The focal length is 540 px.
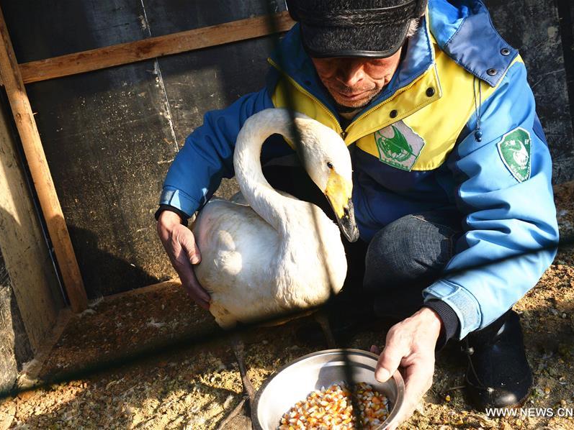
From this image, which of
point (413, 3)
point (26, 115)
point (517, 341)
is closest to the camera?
point (413, 3)

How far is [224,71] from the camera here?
2888 millimetres

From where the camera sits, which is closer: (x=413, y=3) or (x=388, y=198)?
(x=413, y=3)

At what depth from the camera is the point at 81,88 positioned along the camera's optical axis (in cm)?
278

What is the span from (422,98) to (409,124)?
0.09 meters

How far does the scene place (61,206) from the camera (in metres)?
2.93

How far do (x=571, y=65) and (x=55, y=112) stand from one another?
9.00ft

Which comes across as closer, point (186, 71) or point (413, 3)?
point (413, 3)

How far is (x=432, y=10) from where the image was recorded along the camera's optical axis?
1.72 meters

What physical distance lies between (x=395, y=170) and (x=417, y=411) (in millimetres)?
793

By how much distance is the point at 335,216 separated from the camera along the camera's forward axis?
6.09 ft

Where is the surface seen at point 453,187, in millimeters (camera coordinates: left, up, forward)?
(-540, 90, 1774)

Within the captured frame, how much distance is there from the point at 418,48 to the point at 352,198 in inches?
24.3

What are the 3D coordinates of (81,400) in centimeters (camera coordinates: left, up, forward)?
(82, -75, 215)

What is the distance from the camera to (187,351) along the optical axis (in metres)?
2.33

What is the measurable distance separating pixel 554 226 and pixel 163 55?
2.02m

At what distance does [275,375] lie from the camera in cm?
151

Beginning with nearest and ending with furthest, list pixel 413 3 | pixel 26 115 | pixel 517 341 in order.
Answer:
pixel 413 3
pixel 517 341
pixel 26 115

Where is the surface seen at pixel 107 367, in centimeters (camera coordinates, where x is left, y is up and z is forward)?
(36, -31, 108)

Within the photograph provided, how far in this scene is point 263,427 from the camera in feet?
4.47

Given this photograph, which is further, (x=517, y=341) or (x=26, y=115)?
(x=26, y=115)

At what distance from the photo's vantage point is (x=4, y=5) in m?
2.61

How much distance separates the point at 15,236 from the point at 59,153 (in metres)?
0.54
